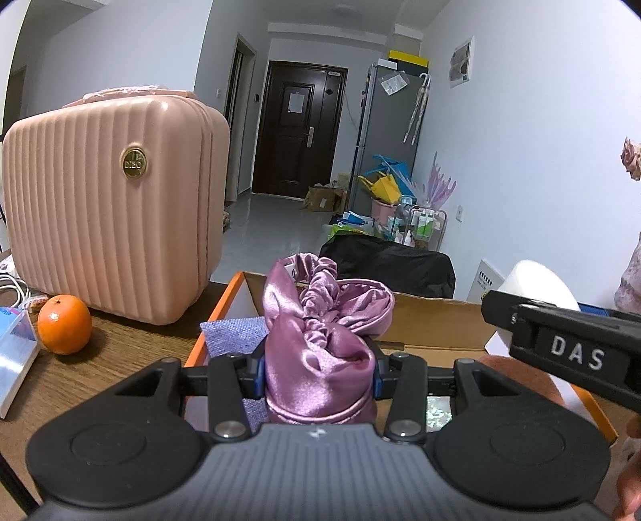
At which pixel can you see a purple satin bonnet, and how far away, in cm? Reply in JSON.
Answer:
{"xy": [321, 333], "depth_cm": 12.4}

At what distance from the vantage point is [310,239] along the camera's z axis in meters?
2.995

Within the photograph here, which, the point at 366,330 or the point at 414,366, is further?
the point at 366,330

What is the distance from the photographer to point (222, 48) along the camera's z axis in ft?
7.256

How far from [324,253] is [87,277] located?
821mm

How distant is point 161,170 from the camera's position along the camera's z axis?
21.1 cm

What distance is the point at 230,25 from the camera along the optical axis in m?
2.136

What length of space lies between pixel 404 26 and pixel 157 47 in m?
2.625

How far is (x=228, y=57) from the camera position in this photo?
94.84 inches

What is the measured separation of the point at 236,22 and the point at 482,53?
2.432 metres

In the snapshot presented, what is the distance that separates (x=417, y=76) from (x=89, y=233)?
2903 millimetres

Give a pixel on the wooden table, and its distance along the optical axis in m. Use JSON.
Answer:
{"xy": [120, 361], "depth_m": 0.233}

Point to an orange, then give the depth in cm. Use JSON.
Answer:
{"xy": [64, 325], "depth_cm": 20.0}

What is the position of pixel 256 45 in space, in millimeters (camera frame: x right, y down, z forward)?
(-821, -2888, 3047)

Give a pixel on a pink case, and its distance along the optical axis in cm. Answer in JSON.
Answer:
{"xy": [114, 204], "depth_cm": 22.0}

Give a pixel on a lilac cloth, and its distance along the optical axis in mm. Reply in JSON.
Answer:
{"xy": [234, 331], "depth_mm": 203}

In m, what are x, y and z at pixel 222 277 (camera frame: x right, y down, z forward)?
(-0.683, 0.068, 2.044)

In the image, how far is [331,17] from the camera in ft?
9.464

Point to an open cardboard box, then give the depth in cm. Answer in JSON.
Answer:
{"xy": [437, 321], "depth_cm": 31.9}

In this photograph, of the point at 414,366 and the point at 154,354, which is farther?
the point at 154,354

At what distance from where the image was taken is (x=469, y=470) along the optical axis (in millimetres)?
42

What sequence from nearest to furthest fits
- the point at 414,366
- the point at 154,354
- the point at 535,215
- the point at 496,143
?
the point at 414,366 < the point at 154,354 < the point at 535,215 < the point at 496,143

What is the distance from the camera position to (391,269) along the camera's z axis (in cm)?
104.7
